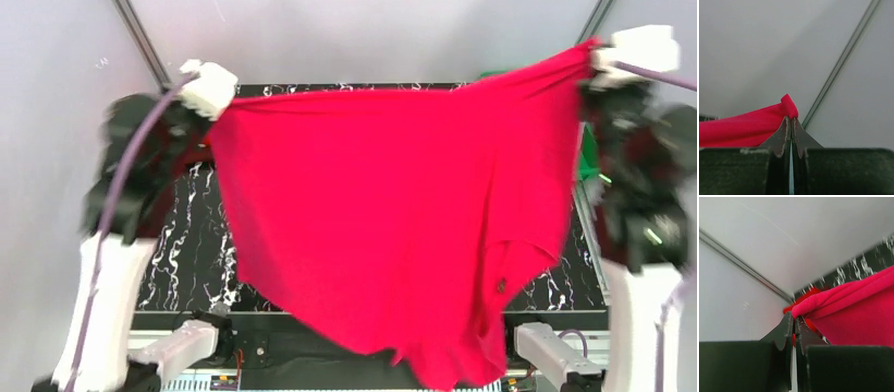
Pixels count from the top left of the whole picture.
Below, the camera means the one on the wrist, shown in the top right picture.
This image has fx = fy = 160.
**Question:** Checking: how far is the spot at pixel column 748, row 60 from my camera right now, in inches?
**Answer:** I'd estimate 24.6 inches.

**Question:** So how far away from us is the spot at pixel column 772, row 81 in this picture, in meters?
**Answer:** Around 0.697 meters.

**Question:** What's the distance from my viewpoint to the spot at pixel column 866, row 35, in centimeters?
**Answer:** Roughly 57.3 centimeters from the viewpoint.

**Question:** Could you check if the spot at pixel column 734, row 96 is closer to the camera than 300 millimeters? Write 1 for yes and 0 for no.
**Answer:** 0

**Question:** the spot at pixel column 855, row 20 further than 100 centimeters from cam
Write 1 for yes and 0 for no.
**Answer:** 0

